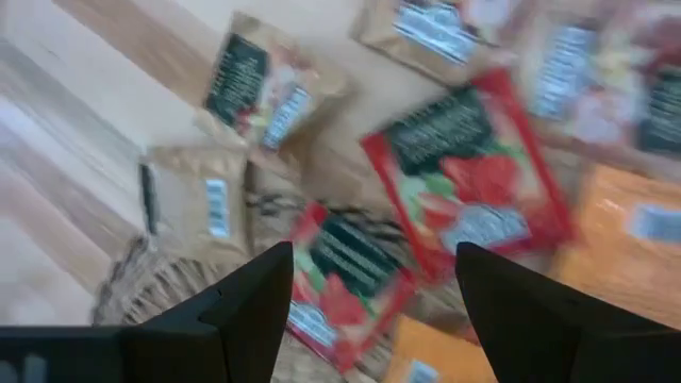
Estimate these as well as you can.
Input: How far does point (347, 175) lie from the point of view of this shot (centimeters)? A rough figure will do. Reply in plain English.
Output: The range from the camera to point (347, 175) is 17cm.
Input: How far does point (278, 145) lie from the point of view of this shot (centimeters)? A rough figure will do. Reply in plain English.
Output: The range from the camera to point (278, 145) is 17cm.
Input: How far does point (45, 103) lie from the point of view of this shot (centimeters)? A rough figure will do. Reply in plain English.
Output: The range from the camera to point (45, 103) is 23cm.
